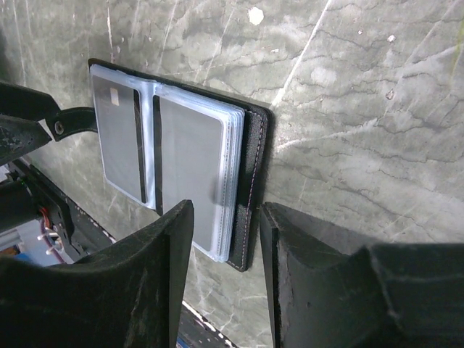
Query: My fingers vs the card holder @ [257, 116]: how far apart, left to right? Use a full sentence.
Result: Lining my fingers up with the card holder @ [257, 116] takes a sideways move of 0.5 inches to the right.
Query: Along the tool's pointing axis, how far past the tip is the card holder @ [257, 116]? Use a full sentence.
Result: Projected onto the approach axis, the distance from the fingertips to the card holder @ [257, 116] comes to 0.9 inches.
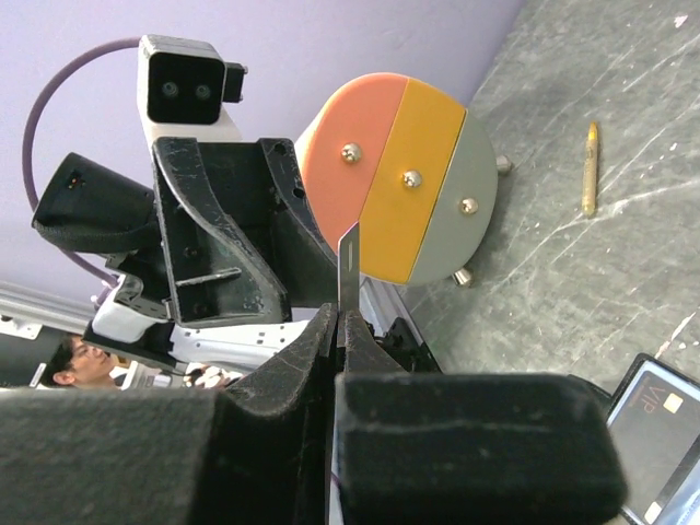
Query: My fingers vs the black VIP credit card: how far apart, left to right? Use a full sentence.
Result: Lining my fingers up with the black VIP credit card takes a sideways move of 8.0 inches to the right.
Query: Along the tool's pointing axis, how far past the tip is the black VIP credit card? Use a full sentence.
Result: Projected onto the approach axis, the distance from the fingertips to the black VIP credit card comes to 0.7 inches.
